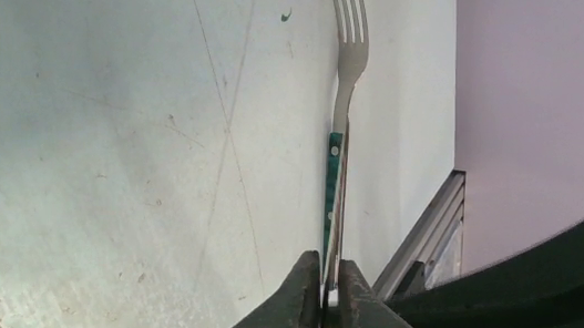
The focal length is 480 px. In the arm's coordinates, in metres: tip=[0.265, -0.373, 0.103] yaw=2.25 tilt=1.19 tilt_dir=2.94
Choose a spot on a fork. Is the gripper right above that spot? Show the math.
Fork: pixel (349, 13)
Where the gripper would land: (328, 269)
Gap right in the image ≈ 0.188 m
Gap up in the image ≈ 0.105 m
Image right, in the arm's axes = (cos(yaw), sin(yaw)) = (cos(2.25), sin(2.25)) = (-0.628, 0.778)
Image up, in the arm's axes = (-sin(yaw), cos(yaw)) = (-0.778, -0.628)
Move = gap right * image right + gap up * image up = 0.188 * (-0.628, 0.778) + 0.105 * (-0.778, -0.628) = (-0.200, 0.080) m
Goal = tip + move = (0.265, -0.373) + (-0.200, 0.080) = (0.065, -0.293) m
Distance to move = sqrt((-0.200)^2 + 0.080^2) = 0.215 m
Lined up (within 0.02 m)? 0.215 >= 0.02, so no
